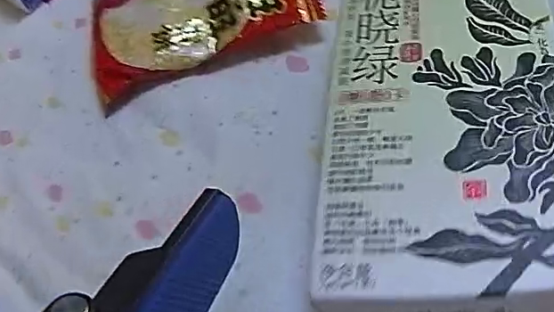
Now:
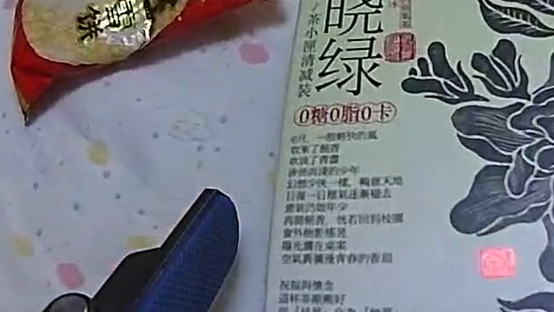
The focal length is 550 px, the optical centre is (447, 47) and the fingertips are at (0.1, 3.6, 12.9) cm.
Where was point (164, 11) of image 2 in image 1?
[226, 30]
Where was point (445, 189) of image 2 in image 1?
[440, 143]
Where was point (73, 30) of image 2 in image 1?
[149, 43]
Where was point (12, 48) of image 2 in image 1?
[91, 57]
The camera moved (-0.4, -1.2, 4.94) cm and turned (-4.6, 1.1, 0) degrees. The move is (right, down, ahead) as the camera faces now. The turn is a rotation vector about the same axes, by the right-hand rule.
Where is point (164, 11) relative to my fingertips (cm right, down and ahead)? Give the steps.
In image 1: (226, 30)
Lens distortion: too large to triangulate
Depth by eye ≈ 15.4 cm
Right of the camera ≈ -8.8 cm
Down from the camera ≈ -1.1 cm
From the fingertips = (right, down, depth) - fingertips = (-8.8, -1.1, 15.4) - (0.1, 3.6, 12.9) = (-8.9, -4.7, 2.5) cm
Would the fingertips close on that exact spot? no
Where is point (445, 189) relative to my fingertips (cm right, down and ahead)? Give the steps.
In image 1: (440, 143)
Lens distortion: small
Corrected for the turn = (440, 143) rotated by (4.6, -1.1, 0) degrees = (430, 98)
Shift in y = 98 - 189 = -91 px
Pixels from centre = 98 - 47 = 51 px
Depth = (focal length × move down - pixels from centre × move ahead) / shift = (550 × (-1.2) - 51 × 4.94) / (-91) = (-660 - 251.94) / (-91) = -911.94 / (-91) = 10.0 cm
Right of the camera = (x - centre x) × depth / focal length = (445 - 447) × 10.0 / 550 = 0.0 cm
Down from the camera = (y - centre y) × depth / focal length = (189 - 47) × 10.0 / 550 = 2.6 cm
From the fingertips = (right, down, depth) - fingertips = (0.0, 2.6, 10.0) - (0.1, 3.6, 12.9) = (-0.1, -1.0, -2.9) cm
Would the fingertips close on that exact spot? maybe
